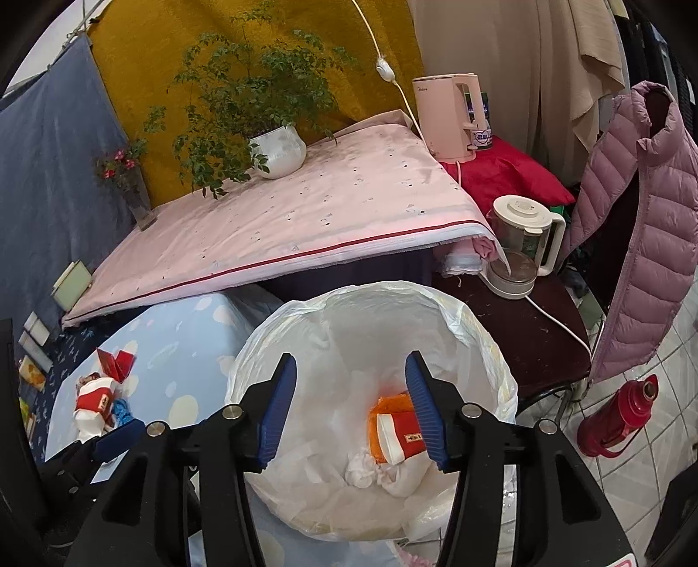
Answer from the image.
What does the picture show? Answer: A black two-fingered gripper is held over a bin lined with a white plastic bag, in a cluttered room with a potted plant, kettles and a puffy vest.
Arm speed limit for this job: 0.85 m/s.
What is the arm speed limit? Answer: 0.85 m/s
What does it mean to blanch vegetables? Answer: Boil briefly, then cool in ice water
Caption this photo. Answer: Gripper above a lined bin
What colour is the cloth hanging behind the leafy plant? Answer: It is mustard yellow.
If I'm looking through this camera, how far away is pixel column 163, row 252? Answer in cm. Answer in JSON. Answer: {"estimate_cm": 55.7}
